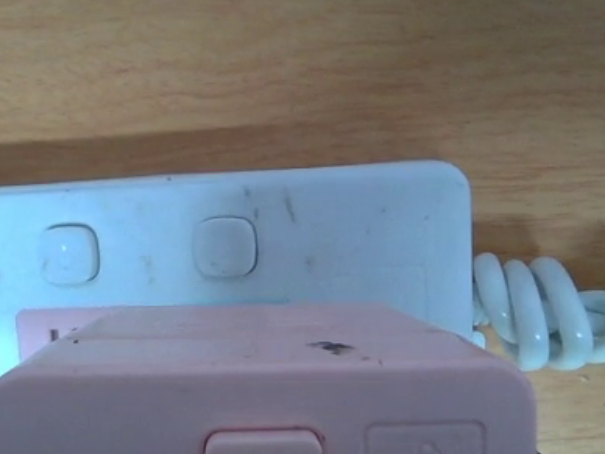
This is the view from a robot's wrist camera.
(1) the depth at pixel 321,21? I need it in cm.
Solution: roughly 17.9cm
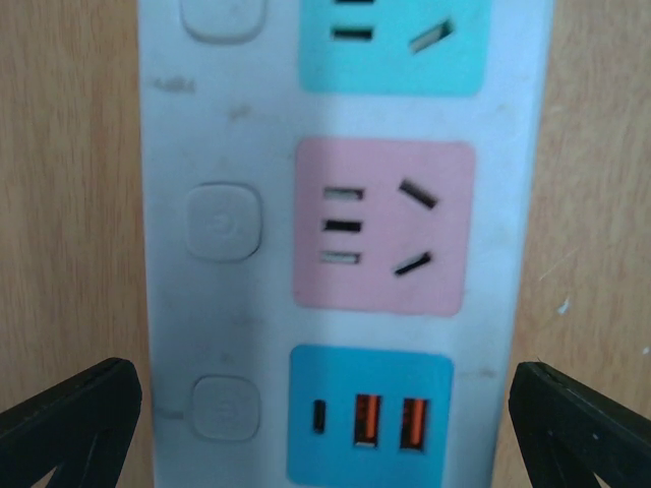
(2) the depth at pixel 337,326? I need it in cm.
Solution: roughly 8.0cm
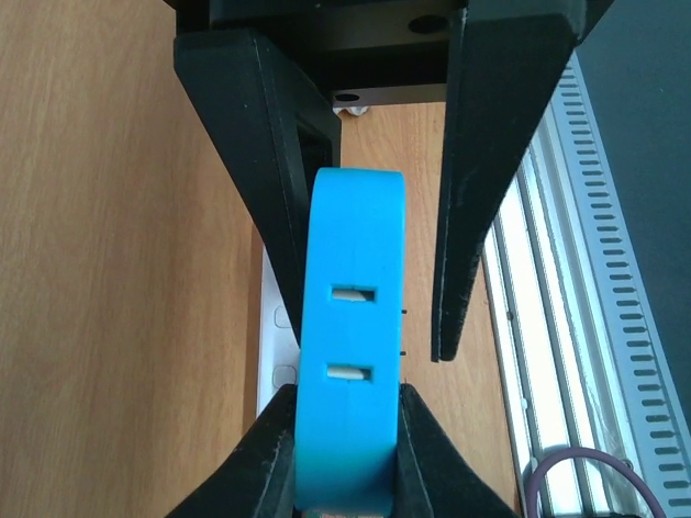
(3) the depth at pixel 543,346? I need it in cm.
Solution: roughly 33.9cm
